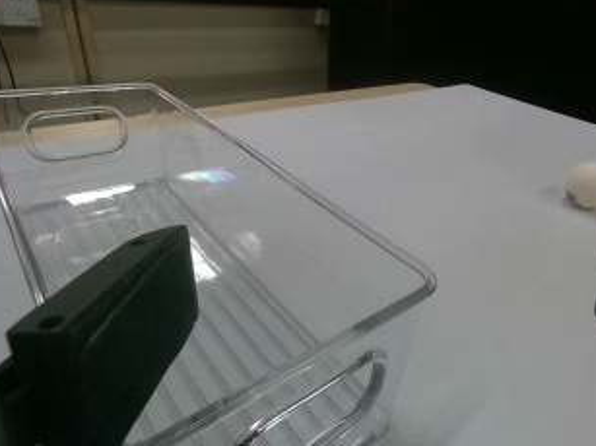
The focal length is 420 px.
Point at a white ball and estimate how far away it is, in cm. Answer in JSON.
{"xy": [591, 177], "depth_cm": 33.8}
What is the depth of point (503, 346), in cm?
21.0
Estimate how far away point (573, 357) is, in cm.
20.8
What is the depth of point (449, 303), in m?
0.23
